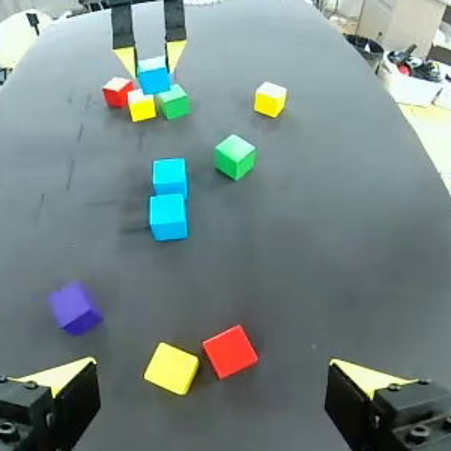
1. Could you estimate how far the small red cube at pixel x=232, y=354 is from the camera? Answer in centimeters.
About 21.7 cm.
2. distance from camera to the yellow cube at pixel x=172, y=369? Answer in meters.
About 0.212 m.
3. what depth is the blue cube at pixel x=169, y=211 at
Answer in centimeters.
About 27.4 cm.
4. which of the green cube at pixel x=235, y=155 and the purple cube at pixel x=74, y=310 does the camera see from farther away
The green cube.
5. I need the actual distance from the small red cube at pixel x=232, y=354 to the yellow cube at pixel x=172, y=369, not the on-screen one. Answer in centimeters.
About 4.4 cm.
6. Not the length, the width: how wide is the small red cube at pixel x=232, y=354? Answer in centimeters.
About 3.0 cm.
